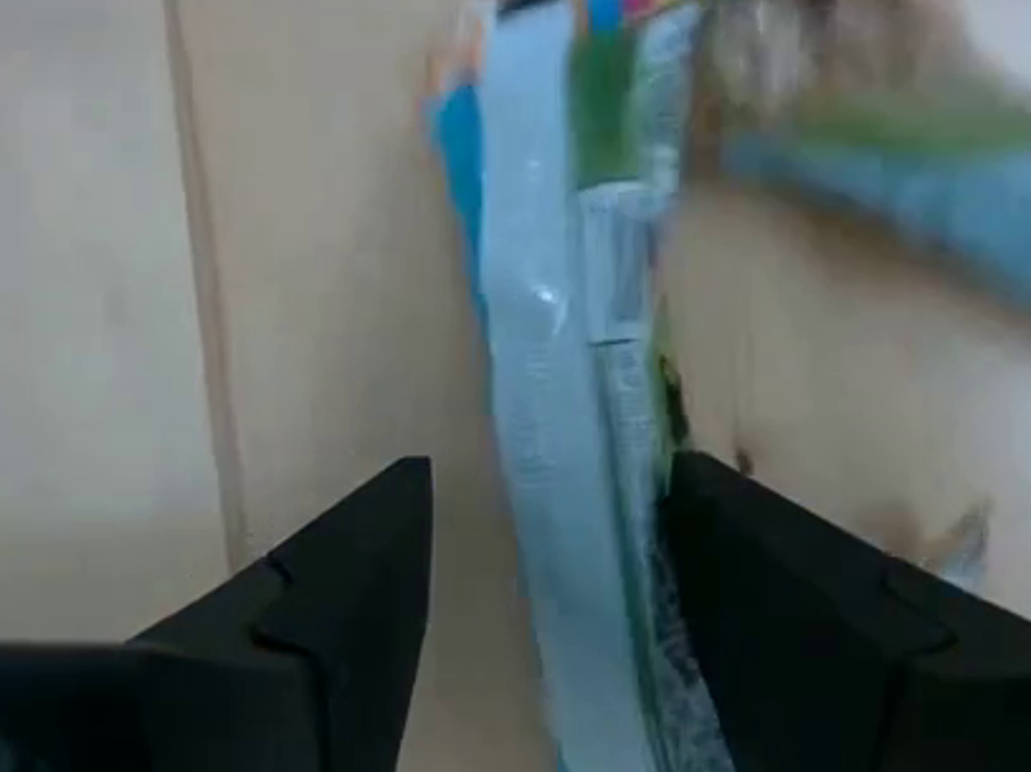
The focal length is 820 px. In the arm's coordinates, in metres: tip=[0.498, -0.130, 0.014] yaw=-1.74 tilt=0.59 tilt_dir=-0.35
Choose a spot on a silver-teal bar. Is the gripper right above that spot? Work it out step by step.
Silver-teal bar: pixel (573, 421)
Where the gripper would land: (557, 495)
Offset right in the picture ≈ 0.000 m
Offset up in the picture ≈ 0.008 m
Picture right, in the arm's axes = (cos(yaw), sin(yaw)) = (cos(-1.74), sin(-1.74)) = (-0.168, -0.986)
Picture up, in the arm's axes = (-sin(yaw), cos(yaw)) = (0.986, -0.168)
Move = offset right * picture right + offset up * picture up = 0.000 * (-0.168, -0.986) + 0.008 * (0.986, -0.168) = (0.008, -0.001) m
Goal = tip + move = (0.498, -0.130) + (0.008, -0.001) = (0.506, -0.131) m
Distance to move = sqrt(0.008^2 + (-0.001)^2) = 0.008 m
Lined up (within 0.02 m)? 0.008 < 0.02, so yes
